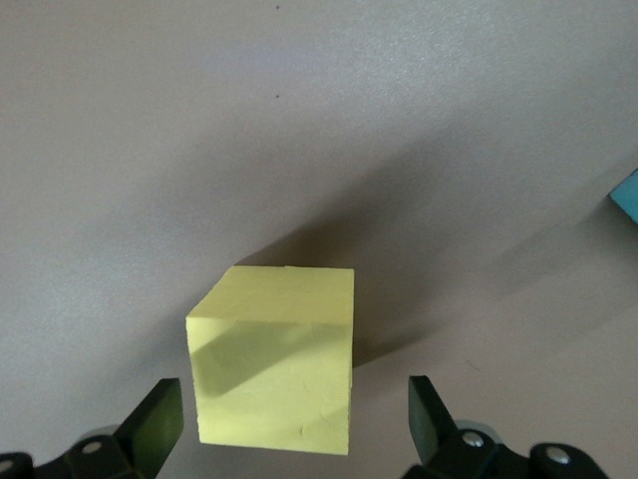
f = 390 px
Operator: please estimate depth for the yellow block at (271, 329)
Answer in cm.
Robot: approximately 14.6cm
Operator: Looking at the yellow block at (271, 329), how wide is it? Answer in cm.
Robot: approximately 6.3cm
